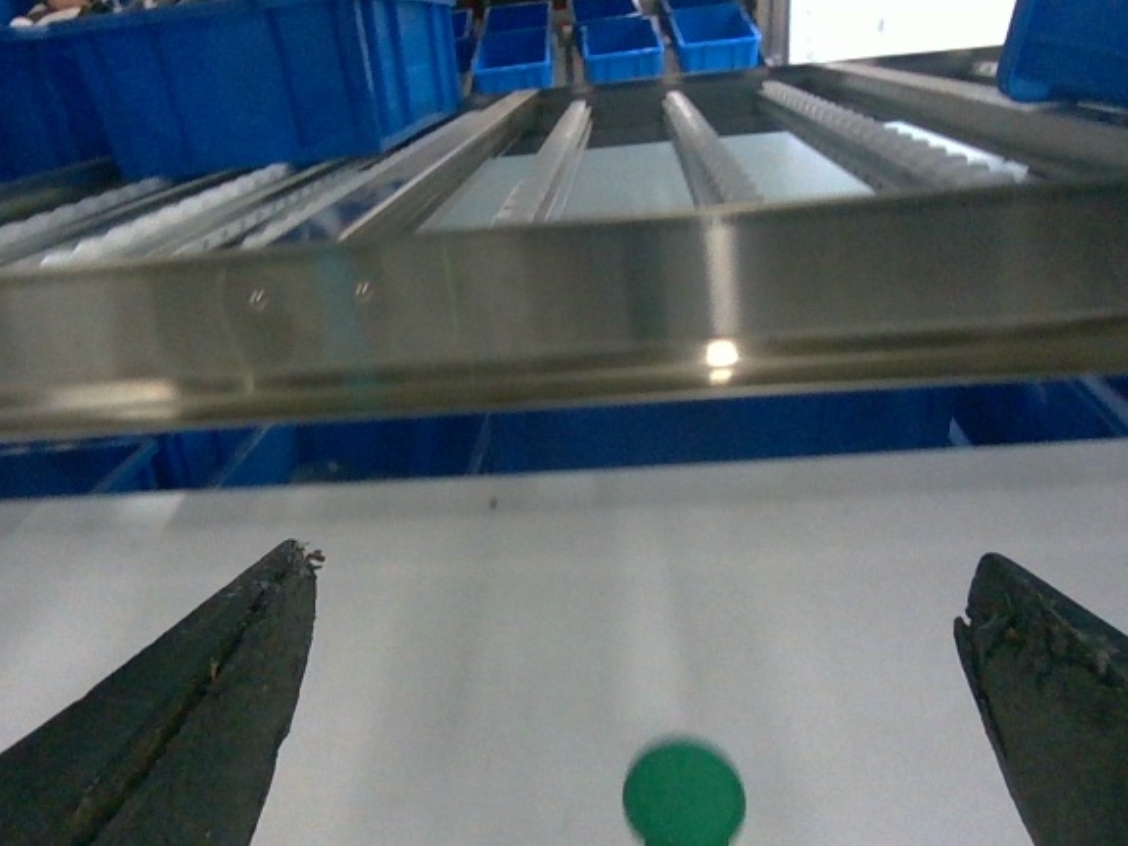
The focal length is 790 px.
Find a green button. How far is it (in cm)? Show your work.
Position in the image: (682, 792)
Edges: (623, 793), (743, 793)
Apparent span = 743 - 623 = 120 px
True span ~ 3.9 cm
Distance = focal length * true span / apparent span = 790 * 3.9 / 120 = 25.7 cm
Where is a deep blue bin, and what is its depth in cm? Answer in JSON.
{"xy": [318, 73], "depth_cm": 84.3}
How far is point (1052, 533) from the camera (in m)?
0.412
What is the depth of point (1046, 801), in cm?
8.5
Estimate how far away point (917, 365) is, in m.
0.399
